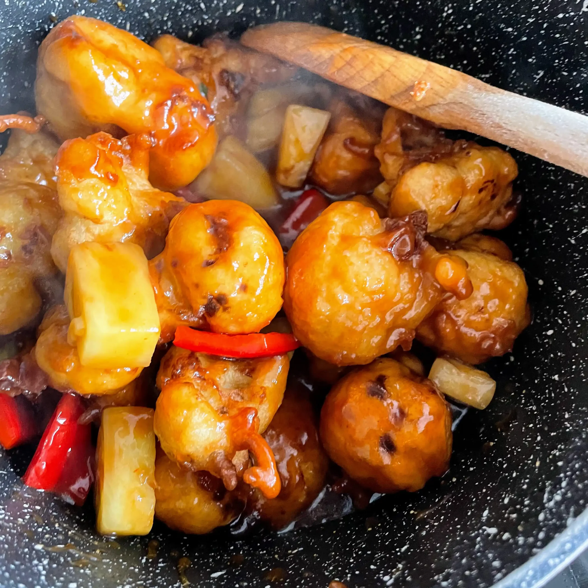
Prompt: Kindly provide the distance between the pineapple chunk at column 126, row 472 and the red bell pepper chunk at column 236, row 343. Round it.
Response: 2 inches

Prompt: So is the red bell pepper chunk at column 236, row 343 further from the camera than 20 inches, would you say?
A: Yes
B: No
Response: B

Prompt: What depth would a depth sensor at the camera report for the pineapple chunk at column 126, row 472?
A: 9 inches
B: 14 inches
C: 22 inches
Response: A

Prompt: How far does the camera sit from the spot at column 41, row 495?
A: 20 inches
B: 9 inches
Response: B

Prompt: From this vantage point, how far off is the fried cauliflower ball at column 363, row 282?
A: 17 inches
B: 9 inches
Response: B

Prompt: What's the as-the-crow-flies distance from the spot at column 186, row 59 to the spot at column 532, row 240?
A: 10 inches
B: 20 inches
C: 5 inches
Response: C

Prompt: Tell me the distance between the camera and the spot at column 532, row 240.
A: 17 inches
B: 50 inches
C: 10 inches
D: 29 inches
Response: C

